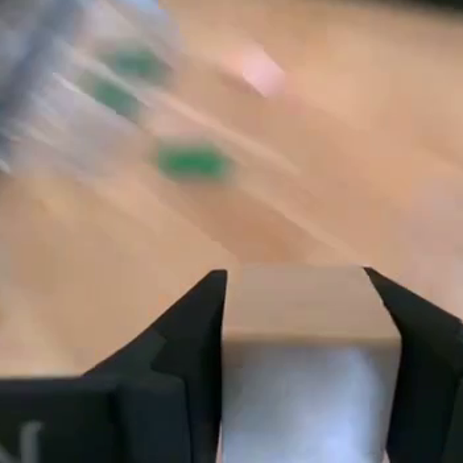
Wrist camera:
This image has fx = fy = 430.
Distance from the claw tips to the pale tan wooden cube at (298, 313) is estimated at 1.1 inches.
